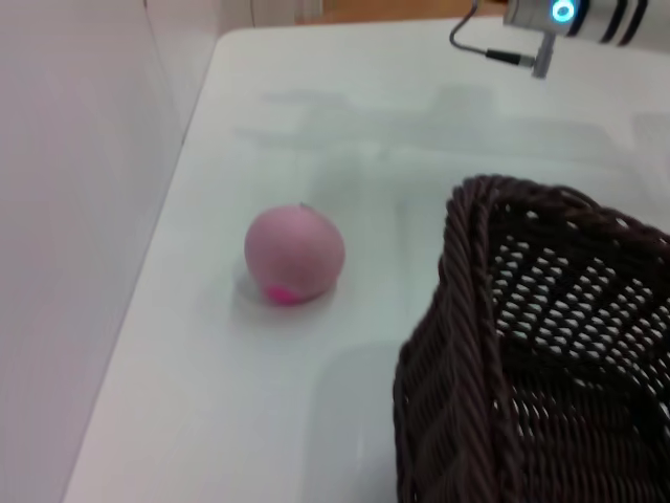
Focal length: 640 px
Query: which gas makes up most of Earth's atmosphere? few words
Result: Nitrogen, about 78%
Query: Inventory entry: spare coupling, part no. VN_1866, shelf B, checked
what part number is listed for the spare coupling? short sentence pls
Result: The part number is VN_1866.
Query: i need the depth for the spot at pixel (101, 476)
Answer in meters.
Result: 0.416
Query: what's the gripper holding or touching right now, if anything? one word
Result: Nothing
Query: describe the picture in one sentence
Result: A round pink peach-like object sits on a white table beside a dark brown woven basket, with part of a robot arm with a glowing blue ring at the top right.
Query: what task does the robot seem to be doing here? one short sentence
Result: It looks like a pick-and-place task, probably putting the pink fruit in the basket.
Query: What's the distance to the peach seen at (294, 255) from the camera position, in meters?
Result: 0.457
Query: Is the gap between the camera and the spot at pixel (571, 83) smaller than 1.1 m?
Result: yep
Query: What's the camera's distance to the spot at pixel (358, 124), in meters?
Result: 0.675
